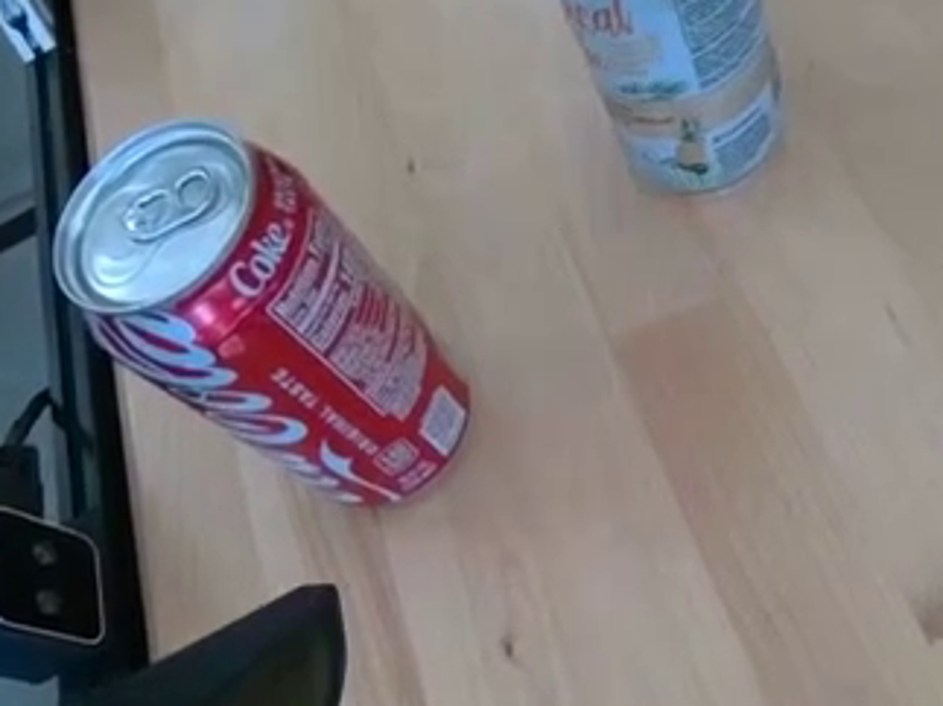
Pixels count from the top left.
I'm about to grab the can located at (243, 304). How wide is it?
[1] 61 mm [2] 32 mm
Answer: 1
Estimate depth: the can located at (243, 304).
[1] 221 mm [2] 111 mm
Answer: 1
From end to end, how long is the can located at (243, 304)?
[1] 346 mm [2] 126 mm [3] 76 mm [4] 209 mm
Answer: 2
